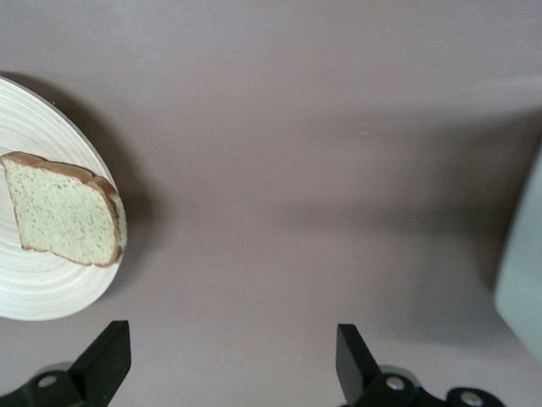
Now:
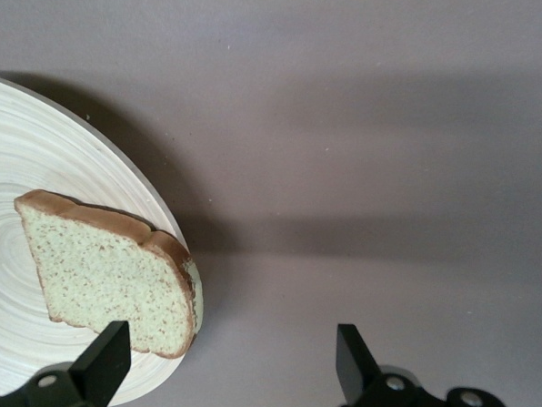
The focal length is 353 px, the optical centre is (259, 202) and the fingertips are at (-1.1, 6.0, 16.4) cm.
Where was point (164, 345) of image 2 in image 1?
[100, 257]
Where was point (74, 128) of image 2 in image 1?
[43, 108]
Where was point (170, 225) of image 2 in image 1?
[104, 172]
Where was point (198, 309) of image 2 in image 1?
[121, 227]
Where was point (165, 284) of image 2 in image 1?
[99, 209]
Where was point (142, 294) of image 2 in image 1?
[85, 218]
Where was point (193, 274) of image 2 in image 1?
[117, 203]
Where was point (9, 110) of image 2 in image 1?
[0, 95]
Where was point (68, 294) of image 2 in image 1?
[36, 225]
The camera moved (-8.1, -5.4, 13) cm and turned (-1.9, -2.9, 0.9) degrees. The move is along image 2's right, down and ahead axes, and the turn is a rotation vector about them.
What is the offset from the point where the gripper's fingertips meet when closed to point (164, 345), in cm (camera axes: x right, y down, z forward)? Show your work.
Same point in image 1: (100, 257)
Lens distortion: small
Corrected for the turn = (100, 257) rotated by (1.9, 2.9, -0.9) degrees = (122, 246)
Parallax in y = 246 - 345 = -99 px
Pixels from centre = 246 - 202 = 44 px
Depth = (focal length × move down - pixels from centre × move ahead) / parallax = (353 × (-5.4) - 44 × 13) / (-99) = (-1906.2 - 572) / (-99) = -2478.2 / (-99) = 25.0 cm
Right of the camera = (x - centre x) × depth / focal length = (164 - 259) × 25.0 / 353 = -6.7 cm
Down from the camera = (y - centre y) × depth / focal length = (345 - 202) × 25.0 / 353 = 10.1 cm
From the fingertips = (right, down, depth) - fingertips = (-6.7, 10.1, 25.0) - (-1.1, 6.0, 16.4) = (-5.6, 4.1, 8.6) cm
Is that point where the fingertips would close? no
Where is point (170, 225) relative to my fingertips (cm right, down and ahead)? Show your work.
Same point in image 1: (104, 172)
Lens distortion: small
Corrected for the turn = (104, 172) rotated by (1.9, 2.9, -0.9) degrees = (124, 163)
Parallax in y = 163 - 225 = -62 px
Pixels from centre = 163 - 202 = -39 px
Depth = (focal length × move down - pixels from centre × move ahead) / parallax = (353 × (-5.4) - (-39) × 13) / (-62) = (-1906.2 - (-507)) / (-62) = -1399.2 / (-62) = 22.6 cm
Right of the camera = (x - centre x) × depth / focal length = (170 - 259) × 22.6 / 353 = -5.7 cm
Down from the camera = (y - centre y) × depth / focal length = (225 - 202) × 22.6 / 353 = 1.5 cm
From the fingertips = (right, down, depth) - fingertips = (-5.7, 1.5, 22.6) - (-1.1, 6.0, 16.4) = (-4.6, -4.5, 6.2) cm
Is that point where the fingertips would close? no
